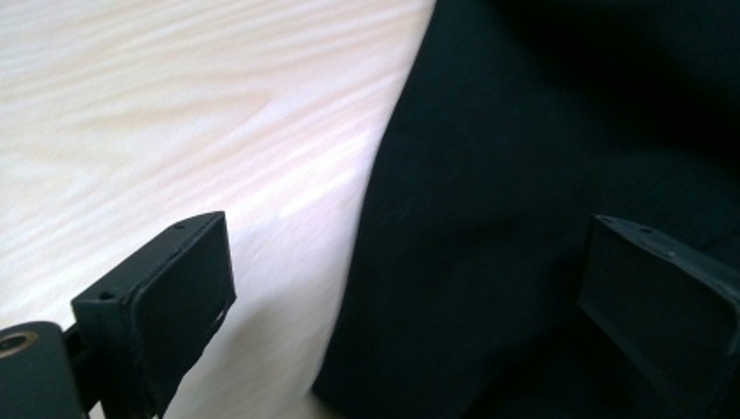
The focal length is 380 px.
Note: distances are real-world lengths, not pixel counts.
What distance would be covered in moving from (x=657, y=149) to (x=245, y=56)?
0.162 metres

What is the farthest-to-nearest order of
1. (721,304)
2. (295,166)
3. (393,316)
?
1. (295,166)
2. (393,316)
3. (721,304)

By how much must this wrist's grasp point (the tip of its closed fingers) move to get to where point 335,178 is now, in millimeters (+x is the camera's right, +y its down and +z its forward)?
(-22, -18, 20)

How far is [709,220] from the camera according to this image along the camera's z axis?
113mm

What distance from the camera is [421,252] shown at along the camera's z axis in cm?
9.7

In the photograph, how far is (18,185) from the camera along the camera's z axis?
4.77 inches

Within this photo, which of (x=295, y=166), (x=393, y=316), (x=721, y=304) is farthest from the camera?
(x=295, y=166)

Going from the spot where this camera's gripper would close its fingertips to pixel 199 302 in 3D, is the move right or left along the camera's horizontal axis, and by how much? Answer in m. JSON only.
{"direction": "left", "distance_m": 0.044}

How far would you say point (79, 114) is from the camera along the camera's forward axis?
137mm

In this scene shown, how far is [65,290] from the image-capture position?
10.7cm

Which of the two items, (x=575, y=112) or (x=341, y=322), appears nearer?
(x=341, y=322)

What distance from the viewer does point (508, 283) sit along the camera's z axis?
95 mm

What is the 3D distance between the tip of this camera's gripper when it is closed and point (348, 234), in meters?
0.019

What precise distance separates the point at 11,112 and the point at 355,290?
142 millimetres

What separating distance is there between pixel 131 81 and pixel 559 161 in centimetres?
16.0

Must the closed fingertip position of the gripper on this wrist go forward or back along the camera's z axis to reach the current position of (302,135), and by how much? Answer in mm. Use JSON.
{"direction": "forward", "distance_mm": 28}

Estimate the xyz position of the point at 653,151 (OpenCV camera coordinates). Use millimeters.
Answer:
(101, -21, 134)

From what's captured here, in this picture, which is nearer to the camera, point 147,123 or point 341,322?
point 341,322

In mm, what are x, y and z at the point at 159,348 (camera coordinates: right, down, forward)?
(-36, 24, 64)

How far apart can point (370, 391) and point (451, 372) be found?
18 mm

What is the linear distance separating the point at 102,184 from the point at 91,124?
2.7 centimetres

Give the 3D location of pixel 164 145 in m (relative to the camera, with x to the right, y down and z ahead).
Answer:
(-0.073, -0.023, 0.134)

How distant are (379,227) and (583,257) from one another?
0.052 meters

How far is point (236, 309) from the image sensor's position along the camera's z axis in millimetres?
110

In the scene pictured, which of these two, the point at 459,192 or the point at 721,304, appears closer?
the point at 721,304

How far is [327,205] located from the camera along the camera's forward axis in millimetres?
128

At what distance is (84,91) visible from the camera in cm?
14.2
